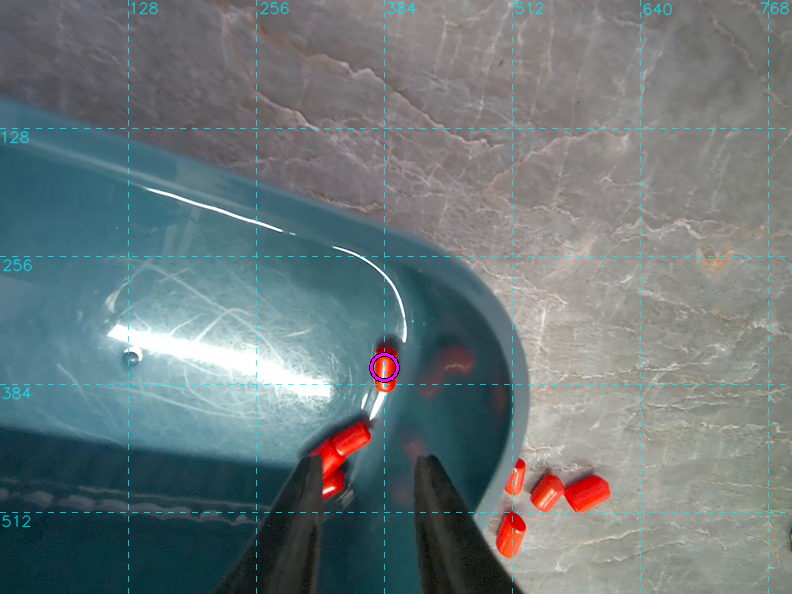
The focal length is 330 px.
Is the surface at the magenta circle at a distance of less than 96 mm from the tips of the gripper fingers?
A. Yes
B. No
A.
